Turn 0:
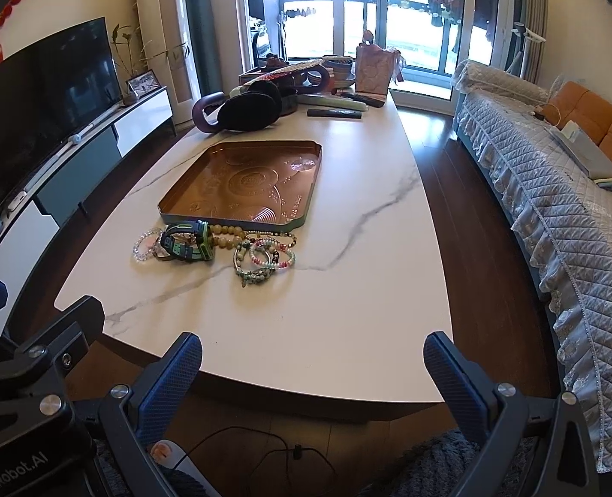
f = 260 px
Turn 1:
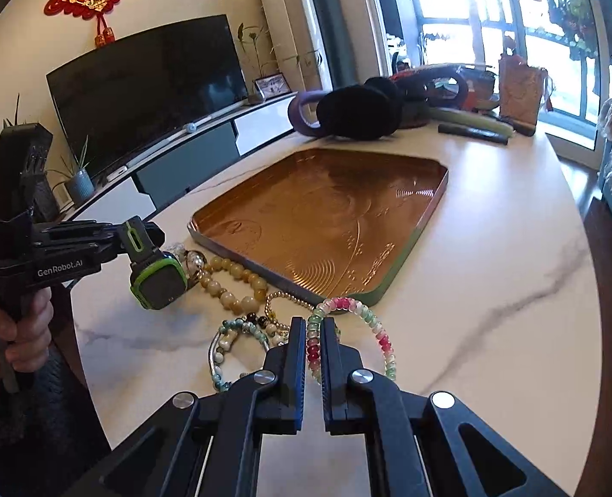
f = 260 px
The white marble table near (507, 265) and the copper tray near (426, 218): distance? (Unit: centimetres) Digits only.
9.0
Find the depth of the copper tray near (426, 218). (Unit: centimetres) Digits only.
23.0
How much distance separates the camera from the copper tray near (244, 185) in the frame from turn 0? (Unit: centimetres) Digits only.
44.5
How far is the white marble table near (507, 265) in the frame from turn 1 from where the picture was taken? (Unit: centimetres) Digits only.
17.5
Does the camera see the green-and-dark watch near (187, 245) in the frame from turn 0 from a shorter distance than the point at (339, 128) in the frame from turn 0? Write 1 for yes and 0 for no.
1
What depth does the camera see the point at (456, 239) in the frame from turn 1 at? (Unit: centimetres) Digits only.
21.3
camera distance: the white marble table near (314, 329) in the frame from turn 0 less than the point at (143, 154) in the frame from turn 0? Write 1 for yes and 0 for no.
1
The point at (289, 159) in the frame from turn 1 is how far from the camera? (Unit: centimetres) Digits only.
41.9
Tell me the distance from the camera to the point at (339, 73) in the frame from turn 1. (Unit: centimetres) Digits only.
177.2
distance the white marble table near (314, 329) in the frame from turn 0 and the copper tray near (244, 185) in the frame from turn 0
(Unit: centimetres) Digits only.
28.8
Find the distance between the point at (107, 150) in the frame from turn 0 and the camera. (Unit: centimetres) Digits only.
105.5
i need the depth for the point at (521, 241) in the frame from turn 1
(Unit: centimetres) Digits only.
19.0
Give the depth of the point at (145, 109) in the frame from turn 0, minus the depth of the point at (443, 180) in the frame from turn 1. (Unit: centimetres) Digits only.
100.1
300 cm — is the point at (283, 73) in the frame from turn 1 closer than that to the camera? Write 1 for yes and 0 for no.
1
